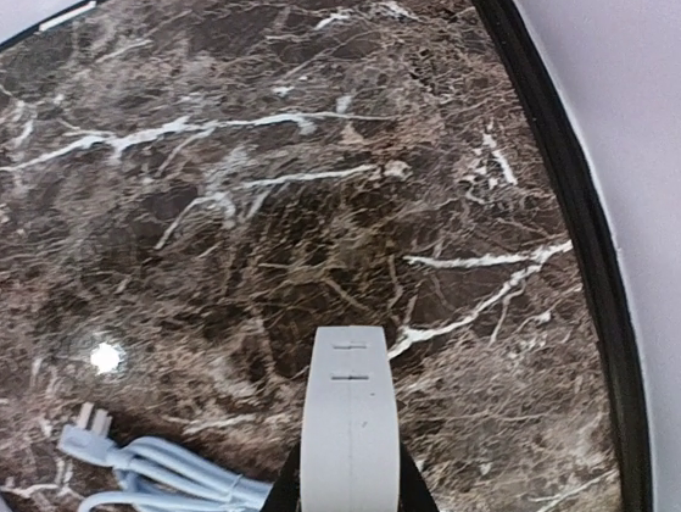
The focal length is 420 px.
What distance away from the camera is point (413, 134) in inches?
10.23

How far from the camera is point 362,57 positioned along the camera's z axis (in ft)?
0.87

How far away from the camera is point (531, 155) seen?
0.26 m

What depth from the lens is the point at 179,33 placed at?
0.870 ft

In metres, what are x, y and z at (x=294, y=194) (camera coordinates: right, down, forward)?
(-0.028, -0.038, 0.253)

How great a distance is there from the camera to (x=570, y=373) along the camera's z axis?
0.802 ft

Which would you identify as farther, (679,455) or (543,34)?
(543,34)

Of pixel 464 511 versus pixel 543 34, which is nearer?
pixel 464 511

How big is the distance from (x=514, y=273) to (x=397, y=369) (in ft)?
0.32

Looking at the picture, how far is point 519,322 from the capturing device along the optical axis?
248mm

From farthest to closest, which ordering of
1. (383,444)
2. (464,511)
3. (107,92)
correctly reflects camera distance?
1. (107,92)
2. (464,511)
3. (383,444)

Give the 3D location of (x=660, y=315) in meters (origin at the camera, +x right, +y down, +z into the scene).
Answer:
(0.247, 0.047, 0.255)

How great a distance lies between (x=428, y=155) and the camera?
0.848 feet

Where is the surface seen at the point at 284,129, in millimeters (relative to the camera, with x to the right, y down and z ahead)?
(-36, -81, 258)

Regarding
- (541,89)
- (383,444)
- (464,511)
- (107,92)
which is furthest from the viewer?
(541,89)

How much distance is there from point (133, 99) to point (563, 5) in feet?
1.14

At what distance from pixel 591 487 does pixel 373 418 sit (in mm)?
283

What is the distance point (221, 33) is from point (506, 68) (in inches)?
8.38

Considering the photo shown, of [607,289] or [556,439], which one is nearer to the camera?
[556,439]

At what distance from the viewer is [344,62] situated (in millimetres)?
265

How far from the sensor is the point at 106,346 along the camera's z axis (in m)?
0.24

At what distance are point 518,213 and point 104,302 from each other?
0.910ft

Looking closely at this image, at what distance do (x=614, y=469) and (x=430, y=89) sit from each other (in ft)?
1.01
